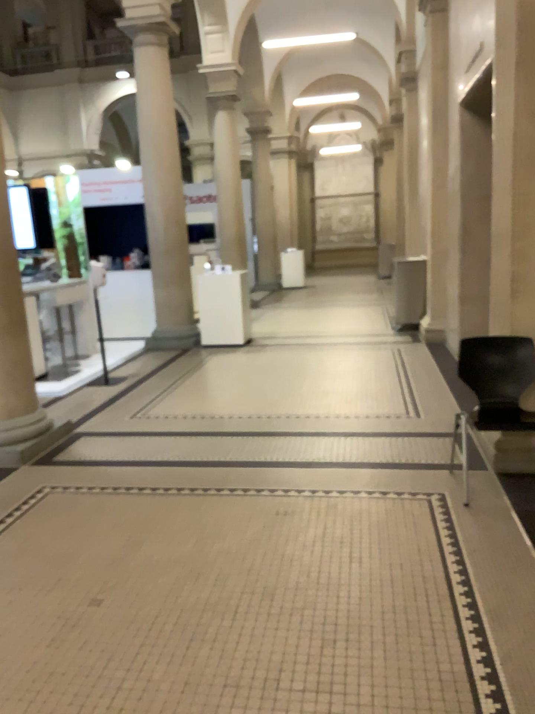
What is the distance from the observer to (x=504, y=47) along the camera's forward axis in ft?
11.3

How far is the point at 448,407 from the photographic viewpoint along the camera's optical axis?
4.82 m

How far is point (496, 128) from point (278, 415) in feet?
8.40

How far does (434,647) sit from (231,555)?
1025mm

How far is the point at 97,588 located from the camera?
2.59 meters

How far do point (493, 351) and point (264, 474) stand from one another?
1.55m

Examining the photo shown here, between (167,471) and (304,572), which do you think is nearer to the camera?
(304,572)

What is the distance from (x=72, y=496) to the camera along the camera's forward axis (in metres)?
3.55

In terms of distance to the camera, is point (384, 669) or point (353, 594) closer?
point (384, 669)

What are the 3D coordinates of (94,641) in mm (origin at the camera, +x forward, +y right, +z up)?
(2250, -643, -1095)

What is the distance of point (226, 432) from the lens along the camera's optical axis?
4.56 m

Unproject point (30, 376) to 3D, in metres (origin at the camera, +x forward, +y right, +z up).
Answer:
(4.78, -1.87, -0.22)

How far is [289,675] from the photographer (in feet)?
6.68

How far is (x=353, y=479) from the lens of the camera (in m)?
3.58

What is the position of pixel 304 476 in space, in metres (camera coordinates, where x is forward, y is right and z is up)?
(3.67, 0.23, -0.78)

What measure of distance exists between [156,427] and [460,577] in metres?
2.79

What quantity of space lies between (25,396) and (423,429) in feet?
9.67

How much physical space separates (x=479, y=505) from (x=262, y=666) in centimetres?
160

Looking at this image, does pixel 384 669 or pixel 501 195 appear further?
pixel 501 195

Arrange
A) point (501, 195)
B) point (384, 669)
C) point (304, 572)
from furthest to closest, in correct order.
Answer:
point (501, 195) → point (304, 572) → point (384, 669)

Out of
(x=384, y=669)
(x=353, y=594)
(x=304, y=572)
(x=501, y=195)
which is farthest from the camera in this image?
(x=501, y=195)

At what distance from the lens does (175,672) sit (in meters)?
2.07

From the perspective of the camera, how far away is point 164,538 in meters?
3.00
